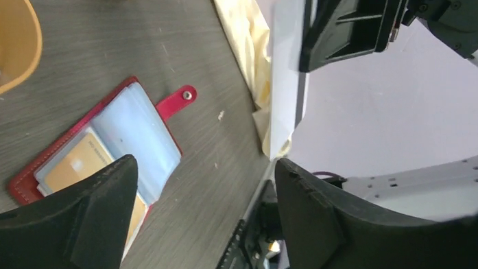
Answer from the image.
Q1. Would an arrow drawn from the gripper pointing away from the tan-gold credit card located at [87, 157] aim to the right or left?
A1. right

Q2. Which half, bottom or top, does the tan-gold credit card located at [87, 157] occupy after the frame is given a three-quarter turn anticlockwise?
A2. top

